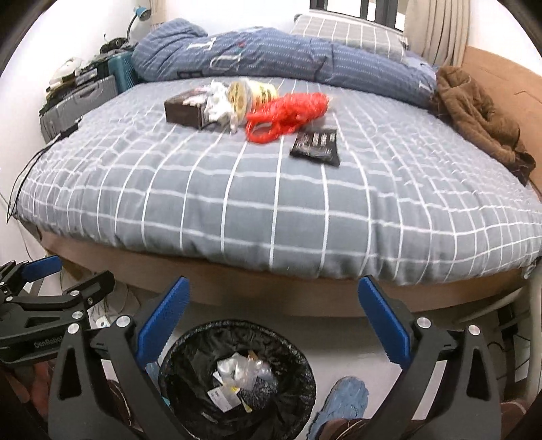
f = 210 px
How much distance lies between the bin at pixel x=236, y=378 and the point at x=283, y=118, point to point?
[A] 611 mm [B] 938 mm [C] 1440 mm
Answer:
[A] 611 mm
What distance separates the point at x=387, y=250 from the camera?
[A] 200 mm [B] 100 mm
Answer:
[A] 200 mm
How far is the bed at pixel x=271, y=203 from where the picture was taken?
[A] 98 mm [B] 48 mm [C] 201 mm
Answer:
[C] 201 mm
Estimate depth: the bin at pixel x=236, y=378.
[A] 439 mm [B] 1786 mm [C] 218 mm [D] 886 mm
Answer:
[A] 439 mm
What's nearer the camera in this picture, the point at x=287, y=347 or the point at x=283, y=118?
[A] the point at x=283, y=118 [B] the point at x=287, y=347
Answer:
[A] the point at x=283, y=118
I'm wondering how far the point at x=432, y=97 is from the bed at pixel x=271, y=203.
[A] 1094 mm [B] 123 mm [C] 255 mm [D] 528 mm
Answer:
[A] 1094 mm
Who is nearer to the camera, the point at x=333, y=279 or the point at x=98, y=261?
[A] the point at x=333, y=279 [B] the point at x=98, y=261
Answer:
[A] the point at x=333, y=279
